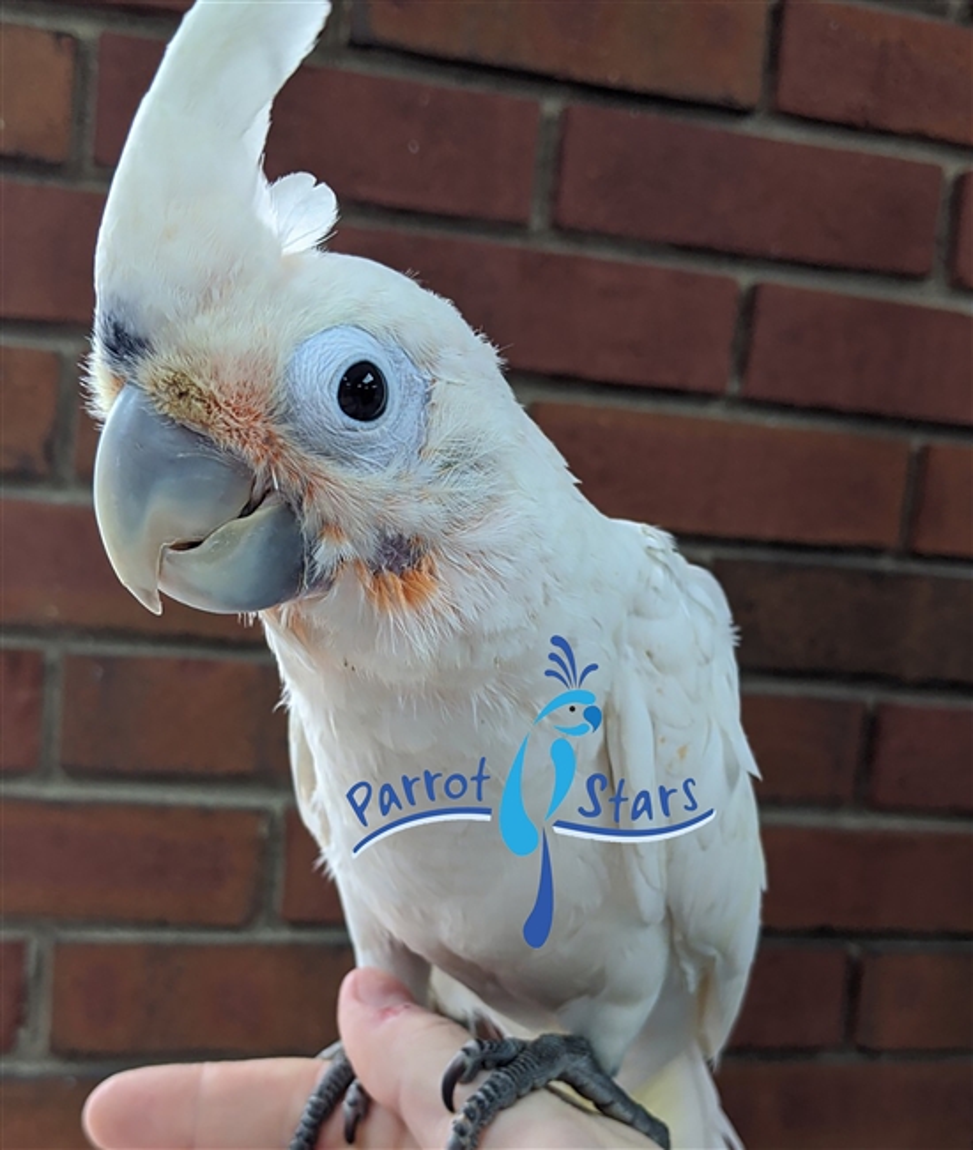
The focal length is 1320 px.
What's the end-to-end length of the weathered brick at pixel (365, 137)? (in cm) 19.5 cm
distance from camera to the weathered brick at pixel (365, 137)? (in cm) 58.5 cm
